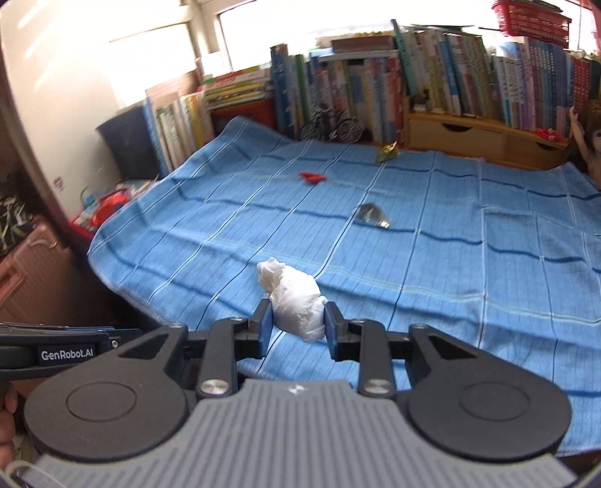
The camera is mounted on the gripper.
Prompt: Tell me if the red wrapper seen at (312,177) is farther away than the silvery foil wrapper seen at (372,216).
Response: yes

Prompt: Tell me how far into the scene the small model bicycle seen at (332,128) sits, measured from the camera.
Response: 719 mm

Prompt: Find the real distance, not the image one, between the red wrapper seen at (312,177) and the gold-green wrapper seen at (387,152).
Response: 183 mm

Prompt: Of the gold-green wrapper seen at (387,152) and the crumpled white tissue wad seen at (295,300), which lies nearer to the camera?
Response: the crumpled white tissue wad

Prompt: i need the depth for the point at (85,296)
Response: 652 mm

